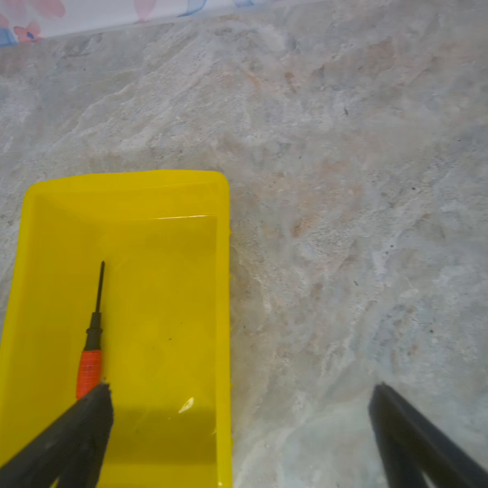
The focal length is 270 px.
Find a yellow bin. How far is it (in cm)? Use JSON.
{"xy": [149, 222], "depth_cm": 30.0}
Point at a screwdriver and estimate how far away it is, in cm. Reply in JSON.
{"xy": [90, 368], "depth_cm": 25.7}
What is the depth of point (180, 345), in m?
0.270
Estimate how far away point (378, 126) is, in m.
0.314
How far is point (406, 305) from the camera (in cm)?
26.6
